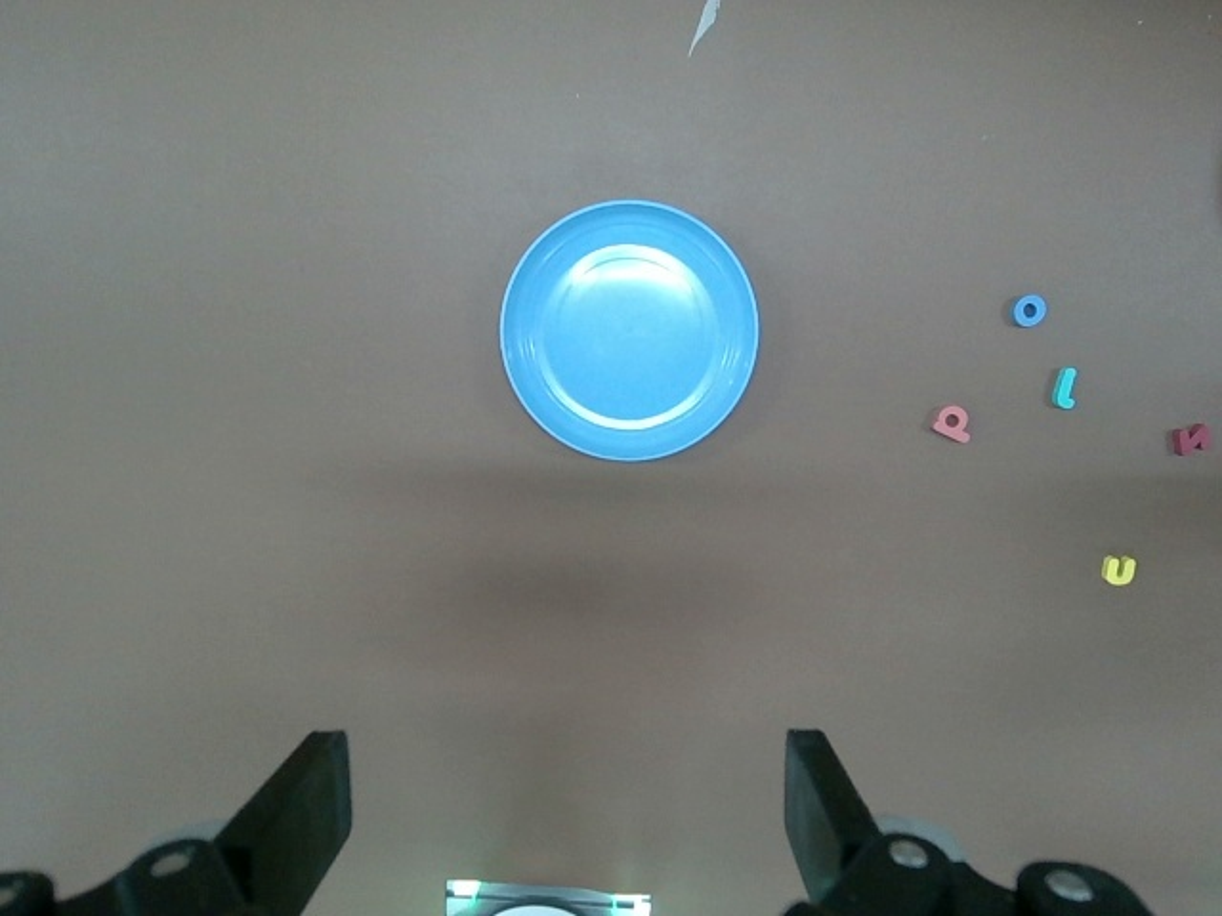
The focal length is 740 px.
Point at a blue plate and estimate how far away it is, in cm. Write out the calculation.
Pixel: (631, 323)
Endpoints: (629, 201), (629, 460)
Size in the image = 460 − 201 = 259 px
Physical size ≈ 19.7 cm
Distance from the camera = focal length × physical size / size in the image = 740 × 19.7 / 259 = 56.3 cm
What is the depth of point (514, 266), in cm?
57.8
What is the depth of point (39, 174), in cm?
56.0
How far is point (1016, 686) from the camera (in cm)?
65.6
